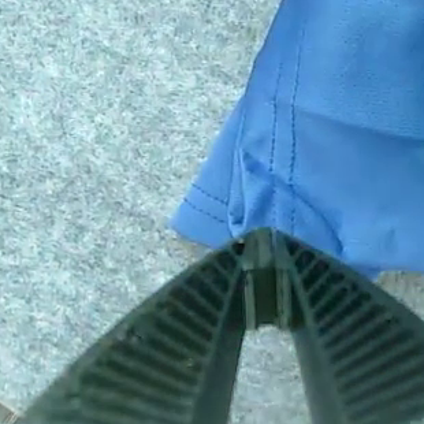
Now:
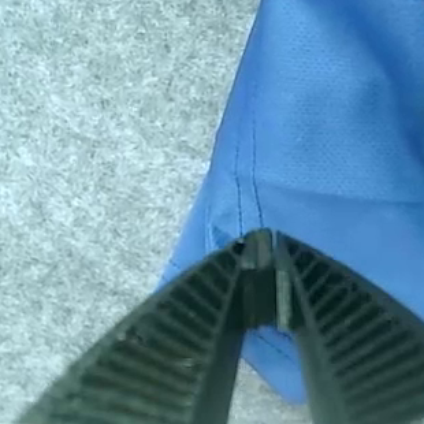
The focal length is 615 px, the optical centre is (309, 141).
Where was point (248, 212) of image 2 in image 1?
[282, 140]
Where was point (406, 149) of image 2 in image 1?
out of view
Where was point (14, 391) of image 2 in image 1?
[18, 305]
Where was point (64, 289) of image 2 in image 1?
[79, 205]
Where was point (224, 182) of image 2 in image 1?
[261, 107]
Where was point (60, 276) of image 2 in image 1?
[76, 193]
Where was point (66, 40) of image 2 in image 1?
out of view
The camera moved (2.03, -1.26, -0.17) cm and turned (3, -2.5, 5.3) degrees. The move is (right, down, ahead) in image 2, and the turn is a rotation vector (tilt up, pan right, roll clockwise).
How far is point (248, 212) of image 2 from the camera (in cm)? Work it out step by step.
Match in image 1: (282, 140)
Lens distortion: small
Without the rotation = (282, 140) rotated by (-3, 2.5, -5.3) degrees = (310, 173)
Parallax in x = 310 - 248 = 62 px
Pixels from centre = 310 - 309 = 1 px
Depth = (focal length * move right - pixels from centre * move ahead) / parallax = (615 * 2.03 - 1 * (-0.17)) / 62 = (1248.45 - (-0.17)) / 62 = 1248.62 / 62 = 20.1 cm
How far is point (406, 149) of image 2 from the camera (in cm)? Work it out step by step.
Match in image 1: out of view, so can't triangulate
Estimated depth: about 18.2 cm
